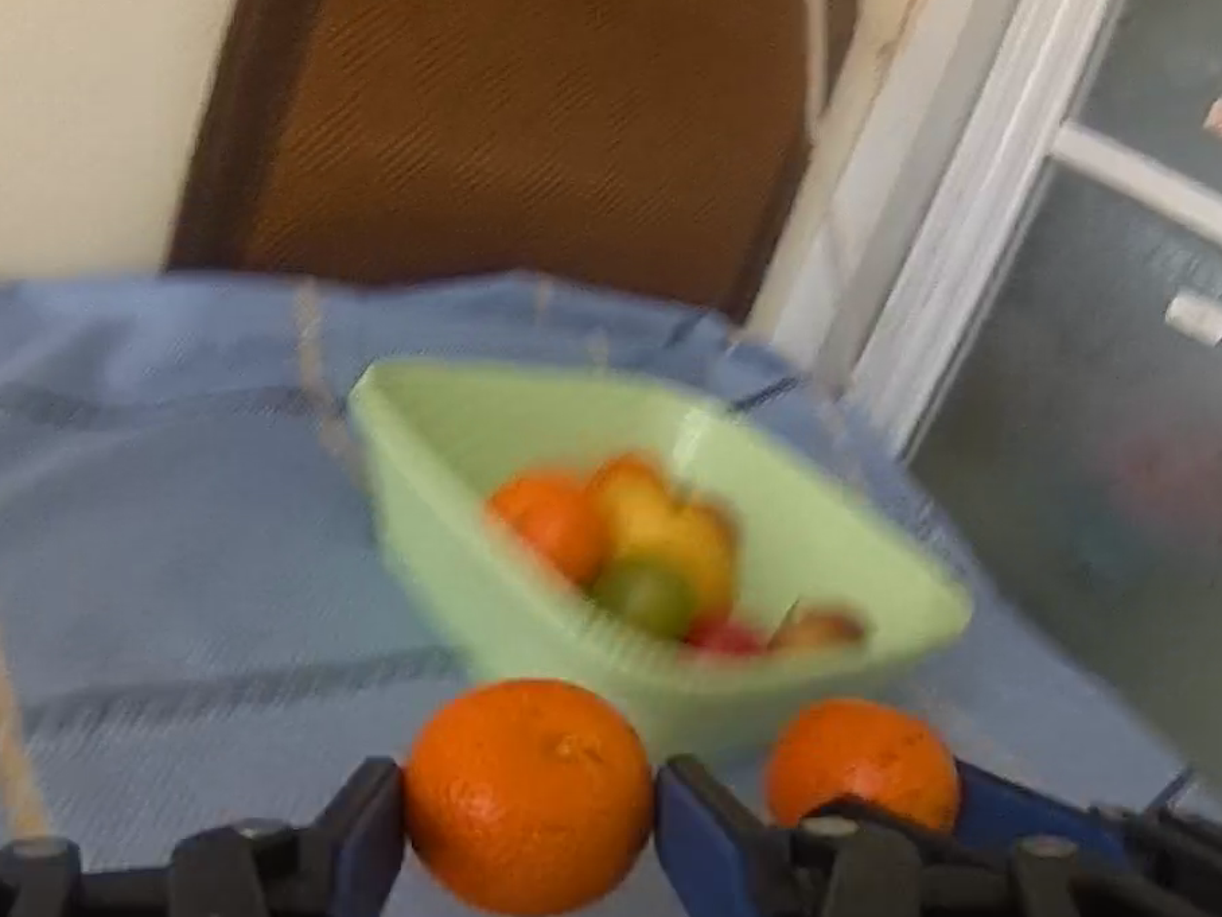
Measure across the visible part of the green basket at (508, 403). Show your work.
Actual size: about 17.5 cm
Edge pixels: (360, 434), (896, 672)
Apparent size = sqrt((896 - 360)^2 + (672 - 434)^2) = 586 px
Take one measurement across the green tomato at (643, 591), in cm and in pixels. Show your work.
Actual size: about 2.6 cm
Edge pixels: (607, 568), (692, 623)
Apparent size = sqrt((692 - 607)^2 + (623 - 568)^2) = 101 px
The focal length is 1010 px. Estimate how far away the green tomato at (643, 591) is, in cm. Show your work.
Distance = focal length * actual size / apparent size = 1010 * 2.6 / 101 = 26.0 cm
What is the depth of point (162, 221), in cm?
41.3
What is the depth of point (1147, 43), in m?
0.47
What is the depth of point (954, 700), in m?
0.37
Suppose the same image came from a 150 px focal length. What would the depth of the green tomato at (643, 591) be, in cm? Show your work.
Distance = focal length * actual size / apparent size = 150 * 2.6 / 101 = 3.9 cm
